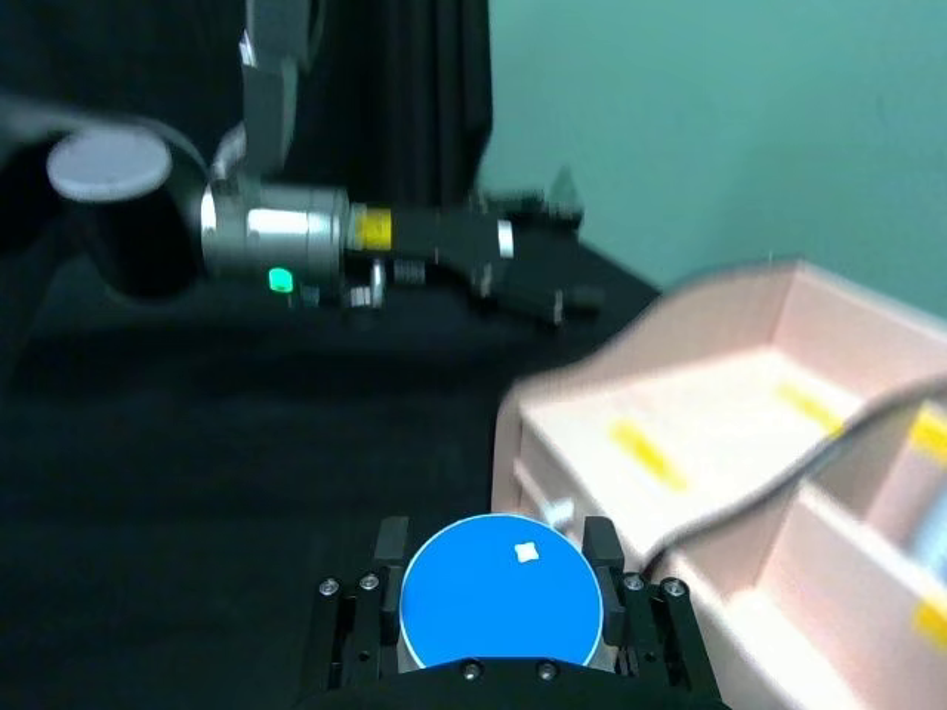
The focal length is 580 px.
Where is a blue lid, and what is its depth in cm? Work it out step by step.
Pixel: (497, 587)
Endpoints: (403, 591), (599, 588)
Size in the image = sqrt((599 - 403)**2 + (591 - 588)**2) = 196 px
Real size ~ 4.6 cm
Distance = focal length * real size / size in the image = 580 * 4.6 / 196 = 13.6 cm
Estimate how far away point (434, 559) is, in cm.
14.2
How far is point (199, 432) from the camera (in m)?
0.395
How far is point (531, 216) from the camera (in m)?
0.377
